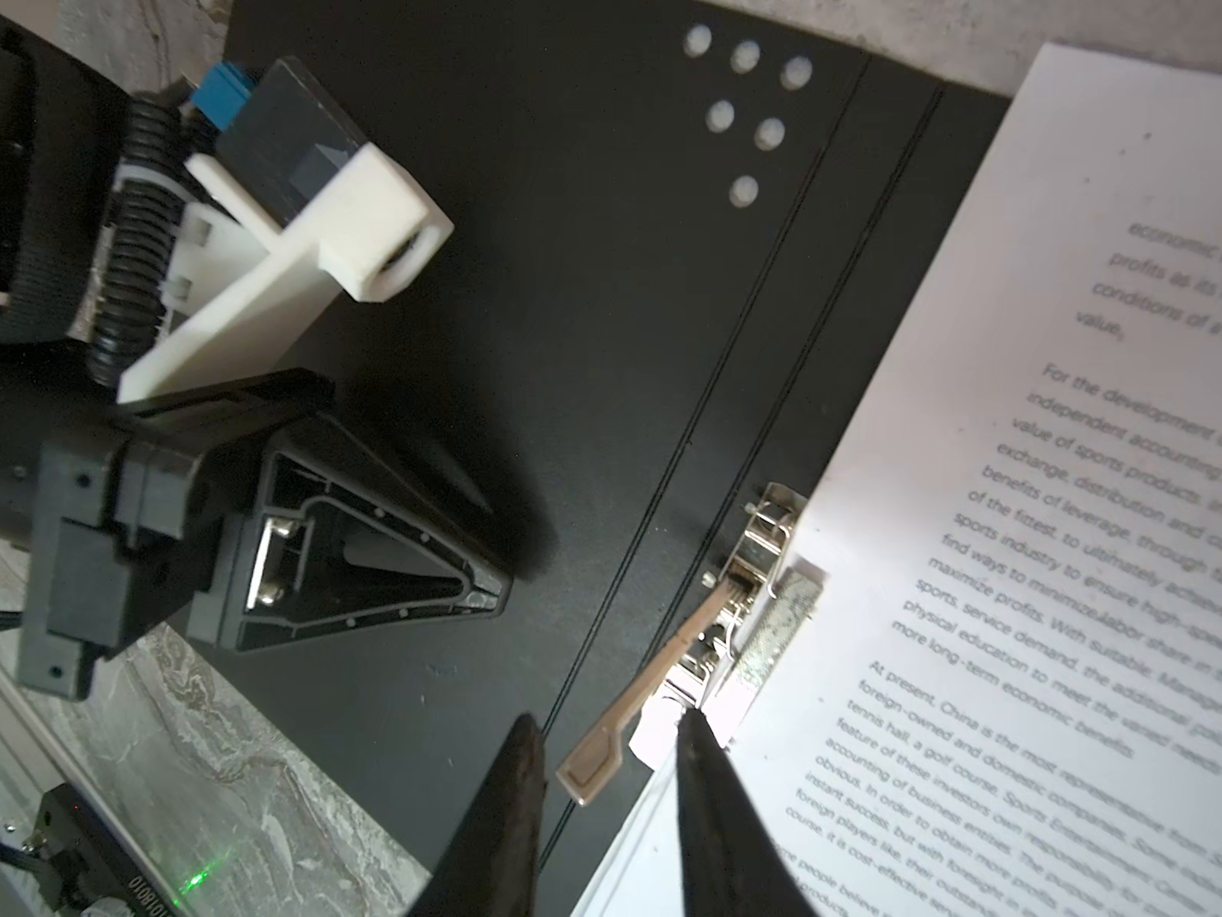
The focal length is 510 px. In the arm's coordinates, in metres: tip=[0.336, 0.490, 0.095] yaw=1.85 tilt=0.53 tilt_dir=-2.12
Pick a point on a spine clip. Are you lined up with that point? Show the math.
Spine clip: at (756, 587)
Where the gripper would land: (684, 596)
Offset right in the picture: about 0.022 m
Offset up in the picture: about 0.005 m
Picture right, in the arm's axes = (cos(yaw), sin(yaw)) = (cos(1.85), sin(1.85)) = (-0.276, 0.961)
Picture up, in the arm's axes = (-sin(yaw), cos(yaw)) = (-0.961, -0.276)
Move = offset right * picture right + offset up * picture up = 0.022 * (-0.276, 0.961) + 0.005 * (-0.961, -0.276) = (-0.011, 0.020) m
Goal = tip + move = (0.336, 0.490) + (-0.011, 0.020) = (0.325, 0.510) m
Length of the move = sqrt((-0.011)^2 + 0.020^2) = 0.023 m
Lined up (within 0.02 m)? 0.023 >= 0.02, so no
